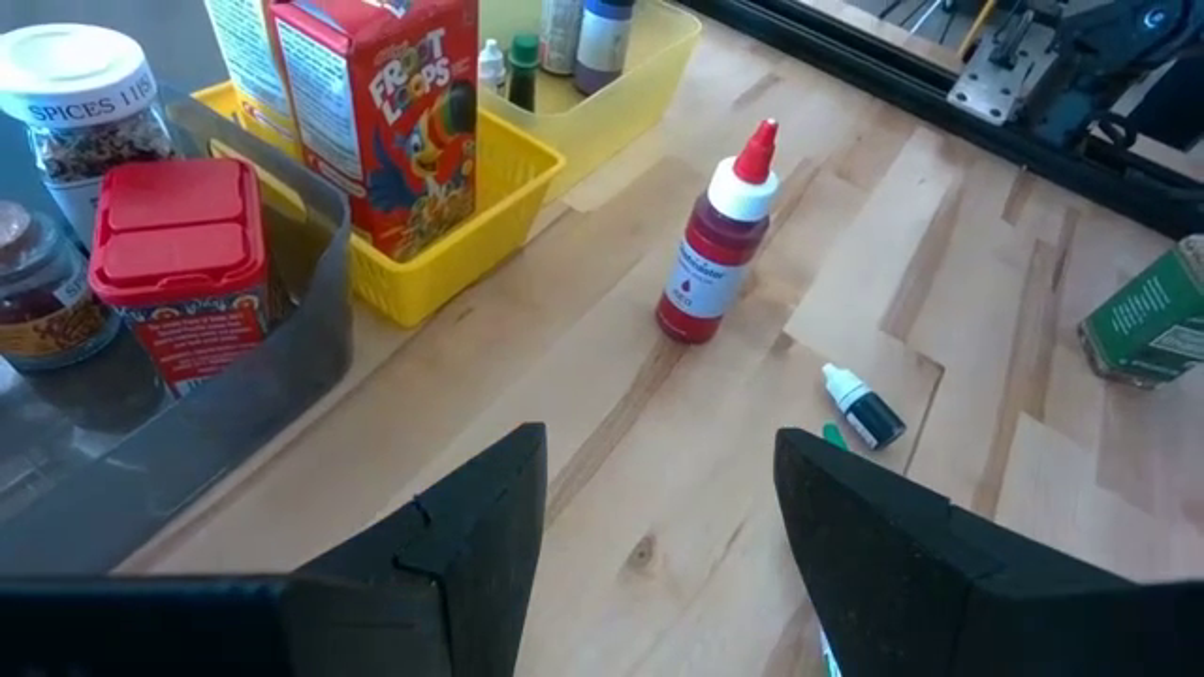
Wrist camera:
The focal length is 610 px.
**To move the green-lidded spice jar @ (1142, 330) farther from the middle of the picture, which way would it have to go, right or left?**
Right.

**If a vertical crop line were drawn between the small red-bodied bottle @ (728, 219) and the green-lidded spice jar, which side, right or left, should you keep to retain the green-lidded spice jar?**
Right.

**Trimming the picture from its left side, which would disappear sooner: the small red-bodied bottle @ (728, 219) or the green cap @ (523, 47)?**
The green cap.

**With y measured upward from the image's bottom edge, is the y of the green cap @ (523, 47) less than the y of the green-lidded spice jar?**
No.

